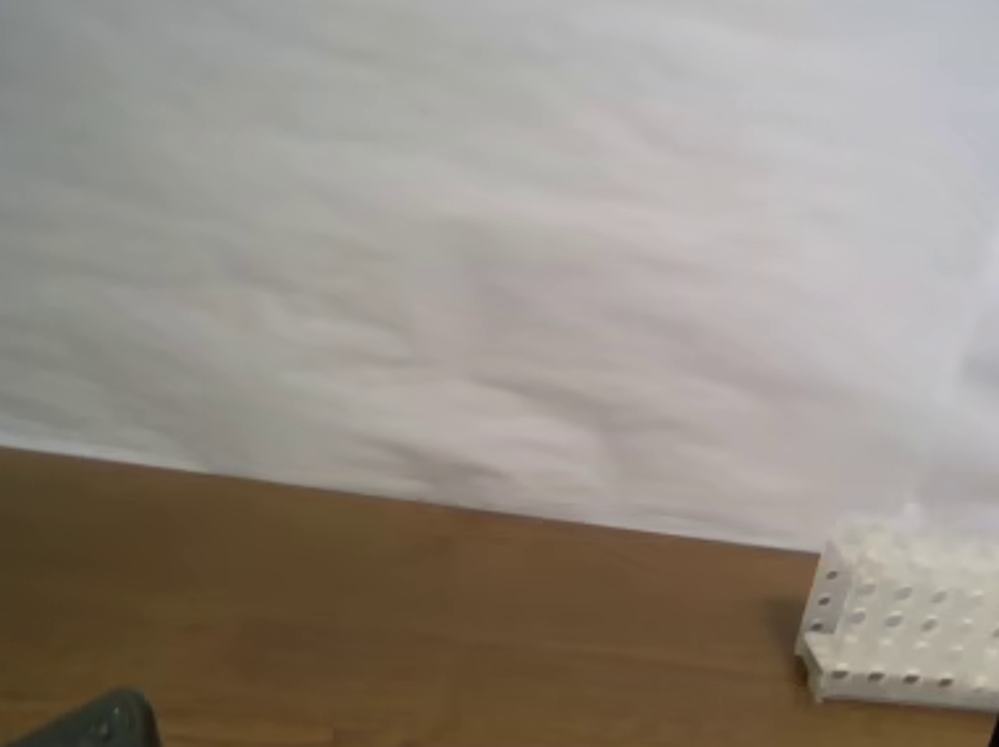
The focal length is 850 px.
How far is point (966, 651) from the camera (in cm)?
50.3
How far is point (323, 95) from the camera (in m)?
0.552
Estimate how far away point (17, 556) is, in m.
0.524
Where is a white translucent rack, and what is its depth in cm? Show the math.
Position in the image: (947, 622)
Endpoints: (961, 707), (983, 543)
Size in the image = sqrt((983 - 961)^2 + (707 - 543)^2) = 165 px
Physical size ≈ 10.0 cm
Depth = focal length * physical size / size in the image = 850 * 10.0 / 165 = 51.5 cm
